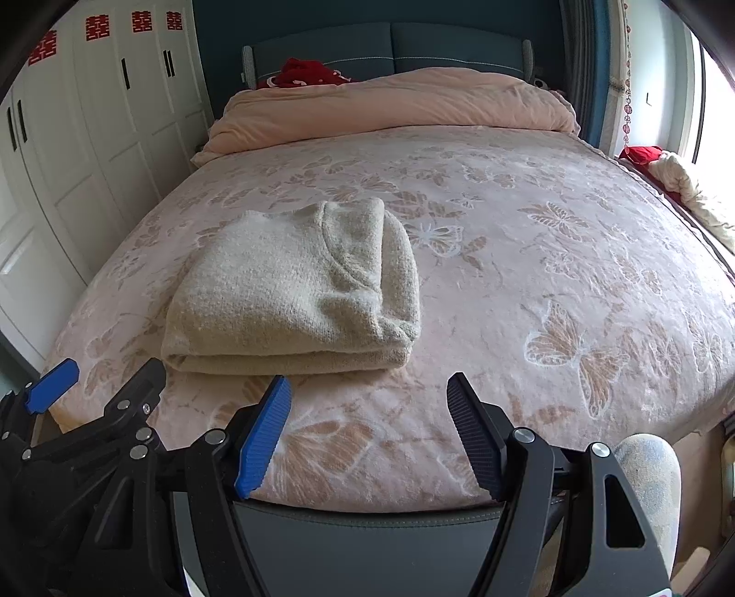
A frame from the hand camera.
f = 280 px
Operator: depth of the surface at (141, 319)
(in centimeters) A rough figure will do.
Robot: Around 32 cm
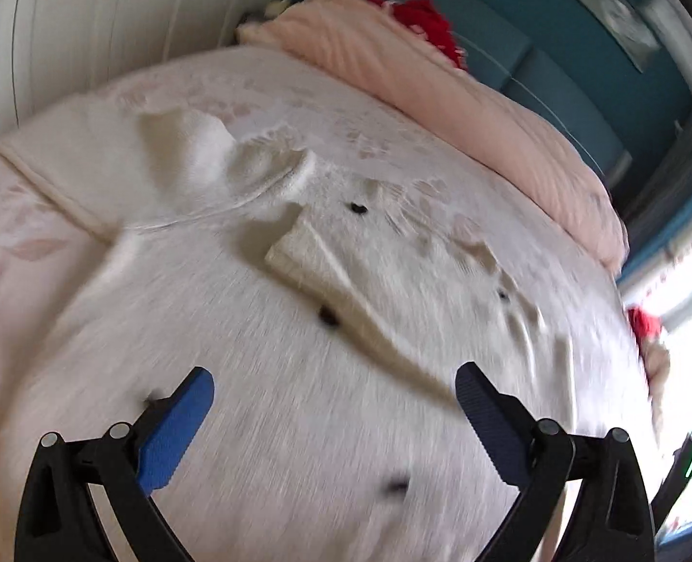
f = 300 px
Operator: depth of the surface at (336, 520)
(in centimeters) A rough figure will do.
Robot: Around 15 cm
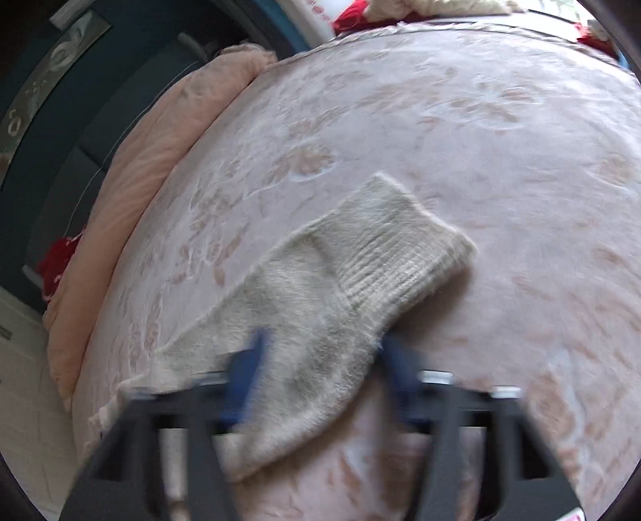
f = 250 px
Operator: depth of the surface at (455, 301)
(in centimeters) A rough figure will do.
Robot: Around 11 cm
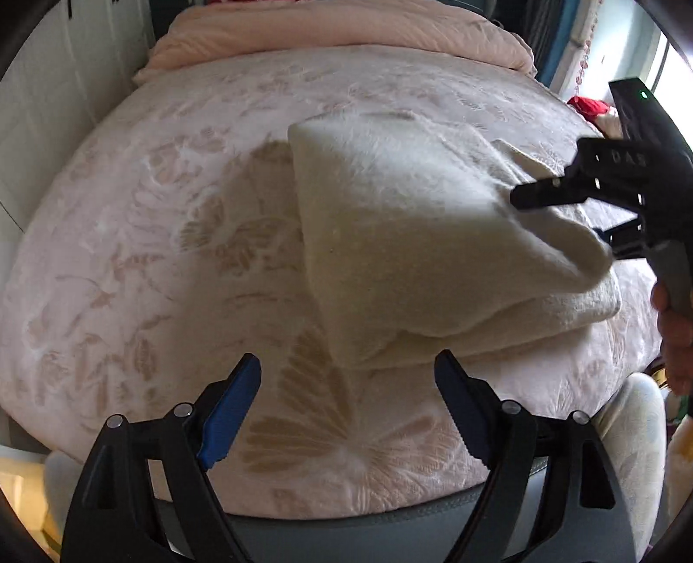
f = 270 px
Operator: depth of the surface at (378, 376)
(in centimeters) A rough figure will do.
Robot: Around 17 cm
